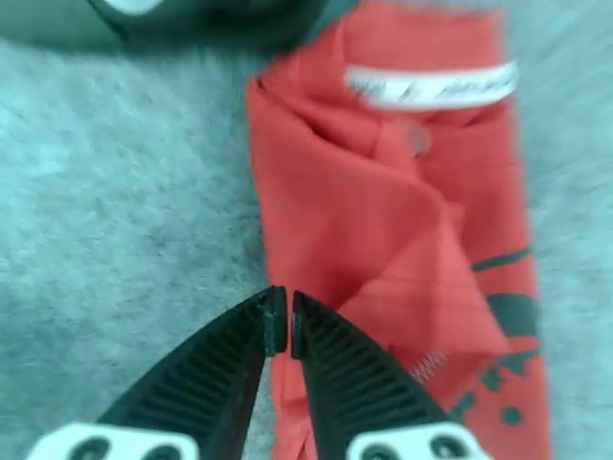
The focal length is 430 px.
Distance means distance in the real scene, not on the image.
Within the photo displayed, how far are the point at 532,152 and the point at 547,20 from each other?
5.1 cm

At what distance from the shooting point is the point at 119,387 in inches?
7.23

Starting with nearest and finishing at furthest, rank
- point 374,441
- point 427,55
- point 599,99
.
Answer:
1. point 374,441
2. point 427,55
3. point 599,99

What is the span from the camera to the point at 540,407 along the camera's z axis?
0.20 meters

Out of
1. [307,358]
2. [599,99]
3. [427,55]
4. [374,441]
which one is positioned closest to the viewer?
[374,441]

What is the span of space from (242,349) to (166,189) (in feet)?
0.28

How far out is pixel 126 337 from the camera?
0.586ft

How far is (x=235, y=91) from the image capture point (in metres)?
0.16

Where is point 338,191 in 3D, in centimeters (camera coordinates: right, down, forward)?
(0.7, -1.2, 13.3)

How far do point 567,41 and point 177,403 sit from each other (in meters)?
0.19

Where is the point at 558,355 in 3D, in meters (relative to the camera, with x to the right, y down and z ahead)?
(0.113, 0.058, 0.202)

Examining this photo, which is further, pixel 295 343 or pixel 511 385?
pixel 511 385

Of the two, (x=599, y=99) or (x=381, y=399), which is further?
(x=599, y=99)

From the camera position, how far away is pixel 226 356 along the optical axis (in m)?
0.10

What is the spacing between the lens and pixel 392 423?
8.2cm

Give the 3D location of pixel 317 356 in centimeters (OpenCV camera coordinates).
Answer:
(0.0, 3.0, 10.2)

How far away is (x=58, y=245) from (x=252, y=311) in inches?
3.78

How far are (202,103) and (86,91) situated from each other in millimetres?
41

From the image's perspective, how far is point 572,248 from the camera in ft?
0.62

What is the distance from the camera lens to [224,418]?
0.08 meters

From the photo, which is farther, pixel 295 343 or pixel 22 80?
pixel 22 80

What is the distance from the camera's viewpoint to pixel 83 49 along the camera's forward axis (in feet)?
0.50

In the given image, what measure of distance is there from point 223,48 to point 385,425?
13.6cm
